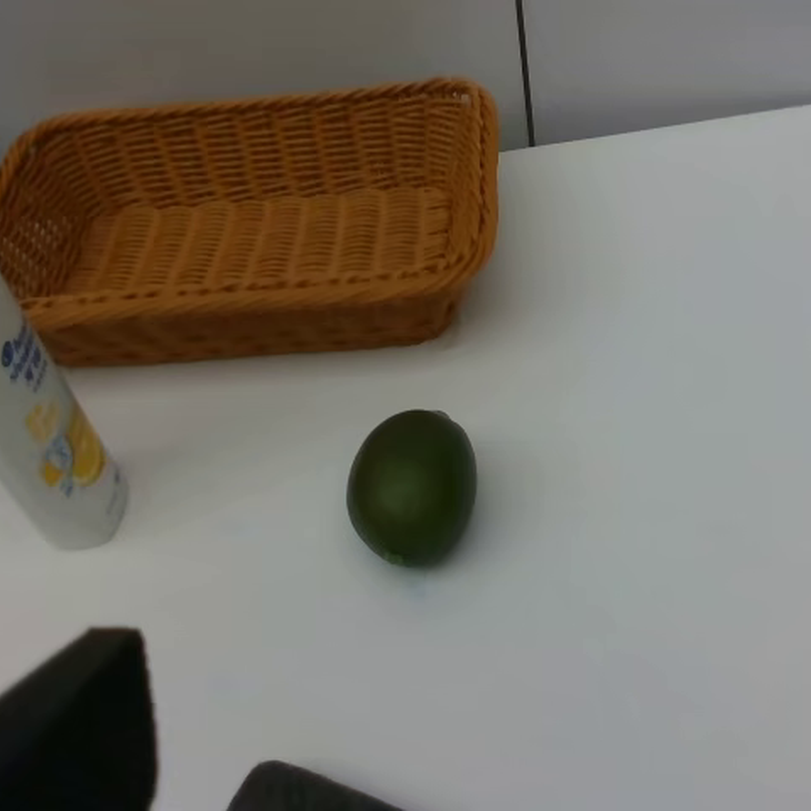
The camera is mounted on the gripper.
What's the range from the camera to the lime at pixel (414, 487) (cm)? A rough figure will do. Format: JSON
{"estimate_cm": 43}
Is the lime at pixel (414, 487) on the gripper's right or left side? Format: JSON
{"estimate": "left"}
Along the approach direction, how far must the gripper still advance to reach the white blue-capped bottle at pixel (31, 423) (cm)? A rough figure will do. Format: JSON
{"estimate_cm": 29}
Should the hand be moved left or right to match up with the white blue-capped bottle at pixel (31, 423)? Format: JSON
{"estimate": "left"}
